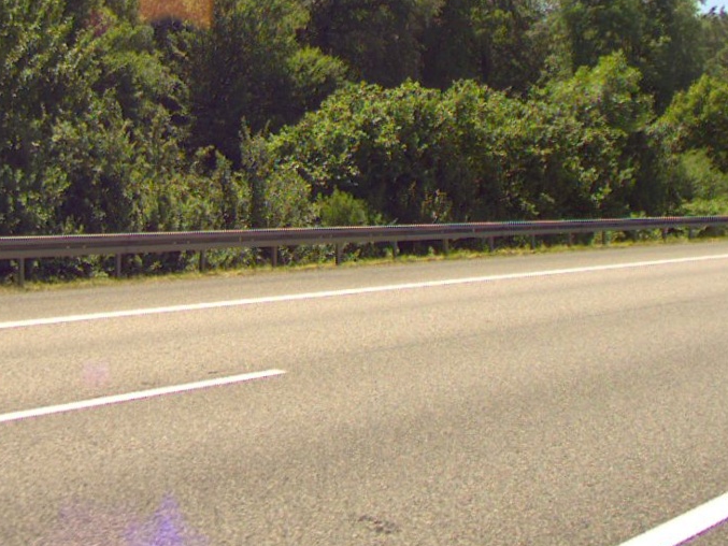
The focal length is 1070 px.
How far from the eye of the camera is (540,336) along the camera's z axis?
36.8 ft

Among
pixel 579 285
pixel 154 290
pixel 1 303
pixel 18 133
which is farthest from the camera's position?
pixel 18 133

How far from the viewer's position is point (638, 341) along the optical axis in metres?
11.3

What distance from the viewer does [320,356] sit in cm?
950

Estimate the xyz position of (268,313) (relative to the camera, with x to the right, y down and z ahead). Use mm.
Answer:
(-1099, 451, 12471)

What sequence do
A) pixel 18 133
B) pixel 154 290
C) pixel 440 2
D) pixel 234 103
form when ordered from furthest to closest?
pixel 440 2
pixel 234 103
pixel 18 133
pixel 154 290

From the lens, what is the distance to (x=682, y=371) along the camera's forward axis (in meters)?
9.56

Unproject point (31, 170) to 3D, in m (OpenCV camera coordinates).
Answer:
(-6.51, -1.93, 20.44)

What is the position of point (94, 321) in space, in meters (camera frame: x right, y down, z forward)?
(-2.92, 0.54, 11.50)

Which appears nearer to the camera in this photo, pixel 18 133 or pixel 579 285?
pixel 579 285

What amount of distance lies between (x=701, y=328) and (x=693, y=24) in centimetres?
7575

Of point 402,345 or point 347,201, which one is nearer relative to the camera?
point 402,345

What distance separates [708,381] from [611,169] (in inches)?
1260

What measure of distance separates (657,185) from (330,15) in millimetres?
24174

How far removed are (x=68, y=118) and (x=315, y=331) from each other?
39.5 ft

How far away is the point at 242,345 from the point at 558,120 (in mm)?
28770

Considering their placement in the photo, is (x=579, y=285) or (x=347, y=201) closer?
(x=579, y=285)

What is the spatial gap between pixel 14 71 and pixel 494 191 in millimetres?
17523

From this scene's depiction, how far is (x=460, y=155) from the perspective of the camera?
32038 mm

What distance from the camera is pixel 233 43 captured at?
167 feet

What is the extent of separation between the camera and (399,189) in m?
30.7

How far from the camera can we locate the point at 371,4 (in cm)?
6479

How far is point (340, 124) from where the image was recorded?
98.7 feet
